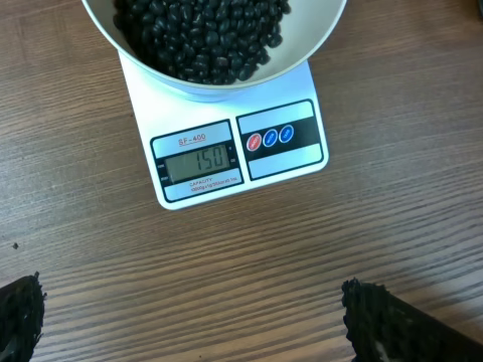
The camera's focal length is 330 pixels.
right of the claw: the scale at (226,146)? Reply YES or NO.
YES.
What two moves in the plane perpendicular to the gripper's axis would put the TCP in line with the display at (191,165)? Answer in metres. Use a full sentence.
The in-plane displacement from the gripper axis to the display at (191,165) amounts to 0.009 m to the left and 0.035 m down.
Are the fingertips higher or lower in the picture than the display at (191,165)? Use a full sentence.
The fingertips are lower in the picture.
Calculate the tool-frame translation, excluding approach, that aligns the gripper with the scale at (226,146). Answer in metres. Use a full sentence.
The in-plane displacement from the gripper axis to the scale at (226,146) amounts to 0.020 m to the right and 0.021 m down.
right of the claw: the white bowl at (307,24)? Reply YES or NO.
YES.
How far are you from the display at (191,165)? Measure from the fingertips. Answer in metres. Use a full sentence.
The Euclidean distance from the gripper fingertips to the display at (191,165) is 0.182 m.
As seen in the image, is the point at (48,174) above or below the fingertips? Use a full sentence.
The point at (48,174) appears above the fingertips in the image.
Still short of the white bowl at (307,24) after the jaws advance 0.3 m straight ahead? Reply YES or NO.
NO.
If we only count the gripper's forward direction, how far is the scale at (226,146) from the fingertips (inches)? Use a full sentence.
To be level with the scale at (226,146), the gripper must still advance 7.3 in.
